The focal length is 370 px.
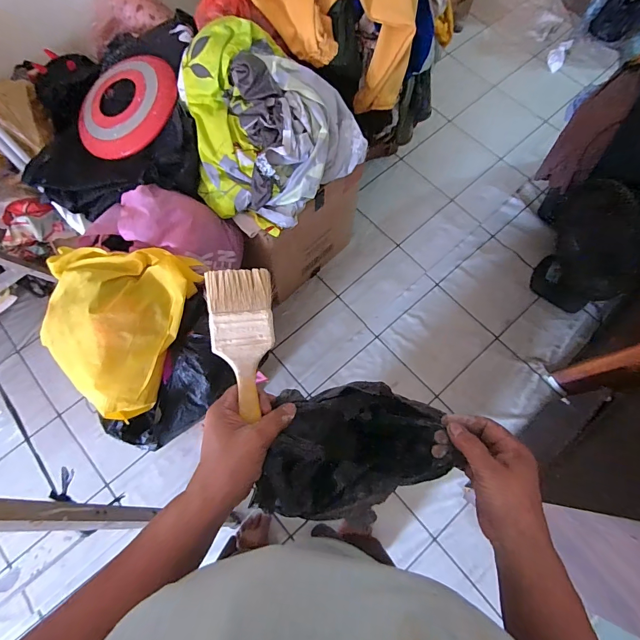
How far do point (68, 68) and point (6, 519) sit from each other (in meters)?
1.101

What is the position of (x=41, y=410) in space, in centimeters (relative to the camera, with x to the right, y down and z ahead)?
(-98.5, 31.9, 129.8)

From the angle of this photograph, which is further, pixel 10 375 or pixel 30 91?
pixel 10 375

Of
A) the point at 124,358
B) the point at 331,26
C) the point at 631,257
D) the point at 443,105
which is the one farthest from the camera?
the point at 443,105

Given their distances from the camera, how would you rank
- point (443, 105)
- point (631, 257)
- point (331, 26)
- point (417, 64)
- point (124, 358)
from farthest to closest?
point (443, 105) → point (631, 257) → point (417, 64) → point (331, 26) → point (124, 358)

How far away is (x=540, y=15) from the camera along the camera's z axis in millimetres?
1958

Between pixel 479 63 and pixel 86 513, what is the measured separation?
2.392 meters

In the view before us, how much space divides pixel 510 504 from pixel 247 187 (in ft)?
2.635

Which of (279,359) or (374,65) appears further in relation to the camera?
(279,359)

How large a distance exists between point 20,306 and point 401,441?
4.727ft

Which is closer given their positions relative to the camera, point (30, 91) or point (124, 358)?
point (124, 358)

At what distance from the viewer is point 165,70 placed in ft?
2.982

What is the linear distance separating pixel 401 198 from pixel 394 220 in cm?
11.0

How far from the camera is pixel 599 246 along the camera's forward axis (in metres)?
1.281

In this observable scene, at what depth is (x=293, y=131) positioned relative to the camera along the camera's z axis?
84.2 cm

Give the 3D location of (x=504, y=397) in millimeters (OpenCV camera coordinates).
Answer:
(656, 277, 1308)

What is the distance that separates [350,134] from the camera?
941 mm

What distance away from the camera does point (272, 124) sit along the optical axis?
85.8 centimetres

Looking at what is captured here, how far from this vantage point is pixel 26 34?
1.190 metres

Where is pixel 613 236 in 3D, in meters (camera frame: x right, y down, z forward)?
(0.991, -0.283, 1.243)

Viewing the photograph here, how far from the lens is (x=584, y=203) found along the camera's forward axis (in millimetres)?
1291

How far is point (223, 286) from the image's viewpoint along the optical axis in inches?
14.66

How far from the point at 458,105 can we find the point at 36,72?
66.98 inches
